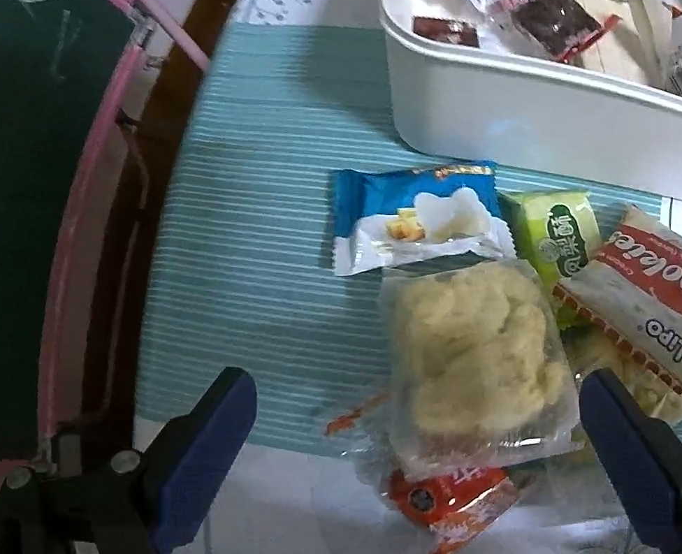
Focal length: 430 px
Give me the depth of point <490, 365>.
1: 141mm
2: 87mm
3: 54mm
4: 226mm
1
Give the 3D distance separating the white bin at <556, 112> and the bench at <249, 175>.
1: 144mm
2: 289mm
1
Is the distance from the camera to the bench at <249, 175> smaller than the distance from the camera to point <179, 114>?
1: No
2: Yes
2
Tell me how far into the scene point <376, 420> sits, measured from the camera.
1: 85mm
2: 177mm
2
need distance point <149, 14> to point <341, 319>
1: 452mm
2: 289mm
1
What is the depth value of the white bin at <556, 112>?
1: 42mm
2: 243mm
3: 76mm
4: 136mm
4
